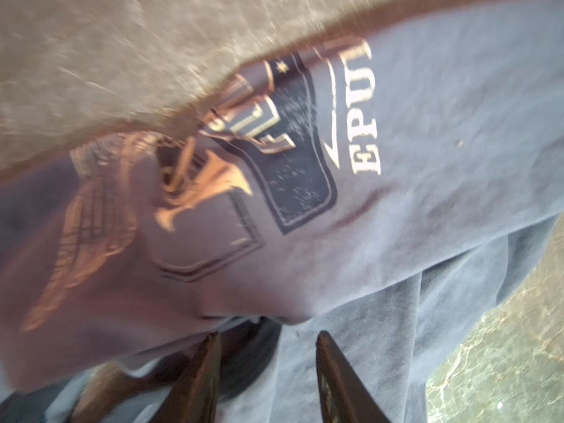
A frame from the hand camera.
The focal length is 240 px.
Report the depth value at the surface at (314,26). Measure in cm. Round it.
17
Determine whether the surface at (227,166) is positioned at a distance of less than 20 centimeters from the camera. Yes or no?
Yes.
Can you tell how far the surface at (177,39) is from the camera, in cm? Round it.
14
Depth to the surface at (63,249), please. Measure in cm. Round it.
11
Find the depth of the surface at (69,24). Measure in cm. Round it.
12
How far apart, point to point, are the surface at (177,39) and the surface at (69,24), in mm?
56
